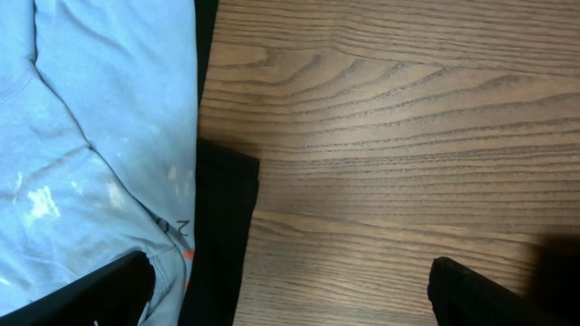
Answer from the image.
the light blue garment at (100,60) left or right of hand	left
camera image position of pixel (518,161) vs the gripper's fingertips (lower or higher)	higher
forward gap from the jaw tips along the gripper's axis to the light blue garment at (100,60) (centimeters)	15
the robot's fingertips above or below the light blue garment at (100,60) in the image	below
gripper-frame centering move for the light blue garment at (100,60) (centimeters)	left by 14 / up by 5
